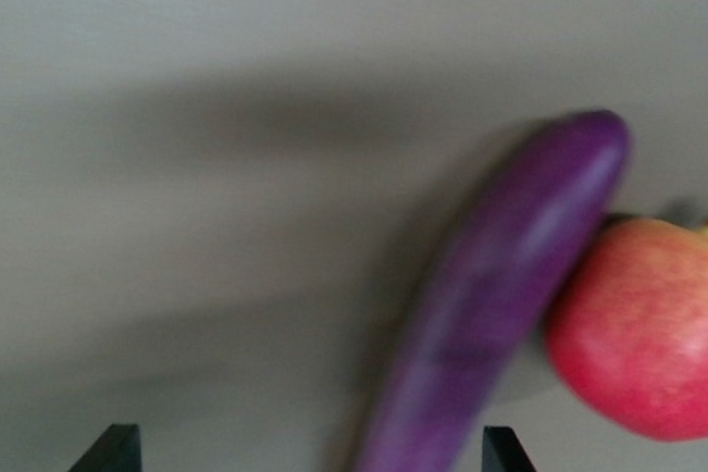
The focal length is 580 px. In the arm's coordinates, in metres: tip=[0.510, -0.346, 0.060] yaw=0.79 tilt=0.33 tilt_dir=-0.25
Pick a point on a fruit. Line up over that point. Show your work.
Fruit: at (668, 332)
Spot straight below the gripper: (294, 326)
Gap right in the image ~ 0.117 m
Gap up in the image ~ 0.014 m
Image right, in the arm's axes = (cos(yaw), sin(yaw)) = (cos(0.79), sin(0.79)) = (0.704, 0.710)
Image up, in the arm's axes = (-sin(yaw), cos(yaw)) = (-0.710, 0.704)
Move = gap right * image right + gap up * image up = 0.117 * (0.704, 0.710) + 0.014 * (-0.710, 0.704) = (0.072, 0.093) m
New position = tip + move = (0.510, -0.346) + (0.072, 0.093) = (0.582, -0.253) m
Length of the move = sqrt(0.072**2 + 0.093**2) = 0.118 m
Lined up already (within 0.02 m)? 0.118 >= 0.02, so no
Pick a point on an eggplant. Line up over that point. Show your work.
Eggplant: at (510, 254)
Spot straight below the gripper: (294, 326)
Gap right in the image ~ 0.068 m
Gap up in the image ~ 0.038 m
Image right, in the arm's axes = (cos(yaw), sin(yaw)) = (cos(0.79), sin(0.79)) = (0.704, 0.710)
Image up, in the arm's axes = (-sin(yaw), cos(yaw)) = (-0.710, 0.704)
Move = gap right * image right + gap up * image up = 0.068 * (0.704, 0.710) + 0.038 * (-0.710, 0.704) = (0.021, 0.075) m
New position = tip + move = (0.510, -0.346) + (0.021, 0.075) = (0.531, -0.271) m
Length of the move = sqrt(0.021**2 + 0.075**2) = 0.078 m
Lined up already (within 0.02 m)? 0.078 >= 0.02, so no
